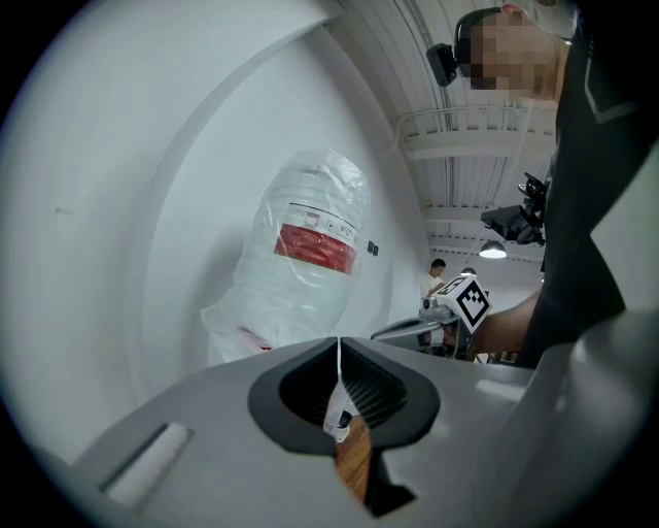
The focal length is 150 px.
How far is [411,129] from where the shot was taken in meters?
1.569

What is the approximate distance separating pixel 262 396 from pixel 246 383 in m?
0.012

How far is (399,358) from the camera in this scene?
73mm

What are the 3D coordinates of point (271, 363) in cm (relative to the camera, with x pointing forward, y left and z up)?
(6.9, 3.1, -5.3)

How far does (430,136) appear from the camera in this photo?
1.533 m

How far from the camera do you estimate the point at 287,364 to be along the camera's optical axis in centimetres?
6.9

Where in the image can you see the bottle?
(309, 248)

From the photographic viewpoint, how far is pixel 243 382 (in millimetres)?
53

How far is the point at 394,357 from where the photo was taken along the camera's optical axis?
0.074 meters

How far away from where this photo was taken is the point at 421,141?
5.333 ft

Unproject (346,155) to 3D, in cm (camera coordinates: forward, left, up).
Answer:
(93.4, -10.3, 72.3)

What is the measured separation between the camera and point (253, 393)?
4.7cm

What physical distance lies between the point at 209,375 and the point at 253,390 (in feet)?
0.081
